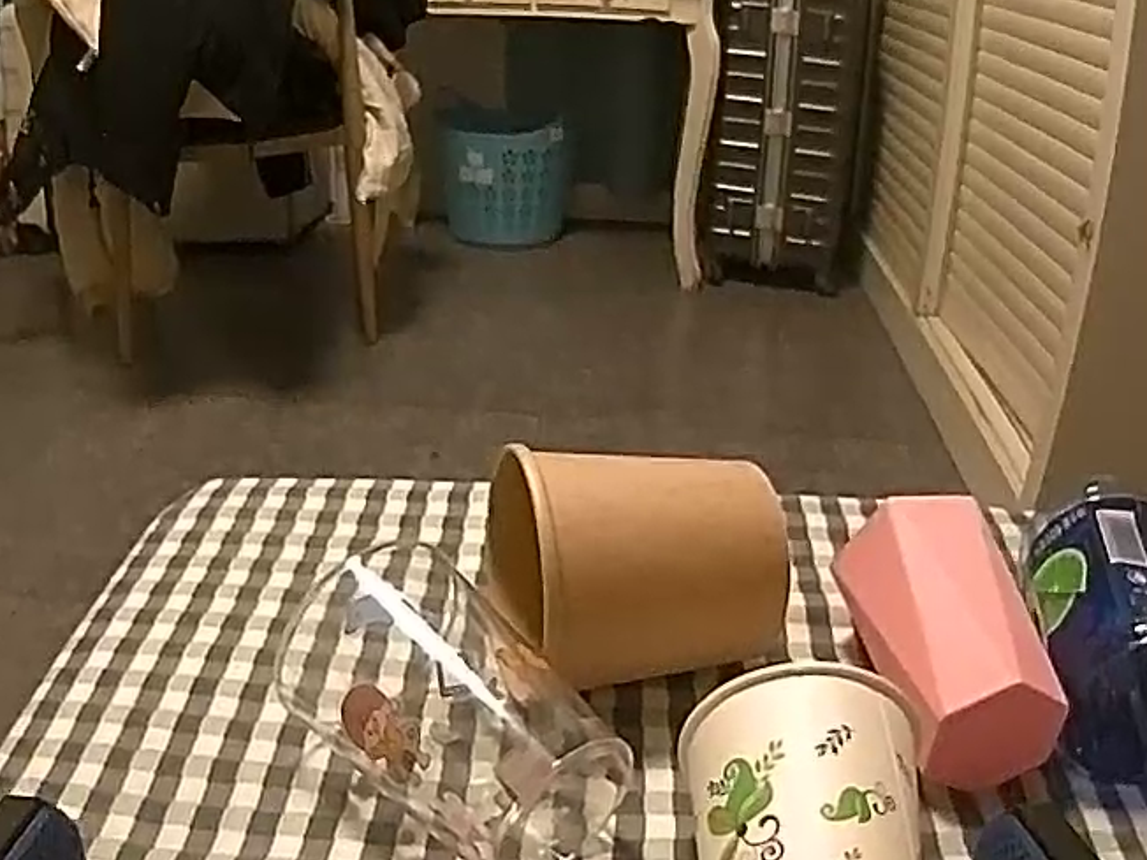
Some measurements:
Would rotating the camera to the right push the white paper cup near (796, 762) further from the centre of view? no
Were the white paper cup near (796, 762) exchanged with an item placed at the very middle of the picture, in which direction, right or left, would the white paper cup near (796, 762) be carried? left
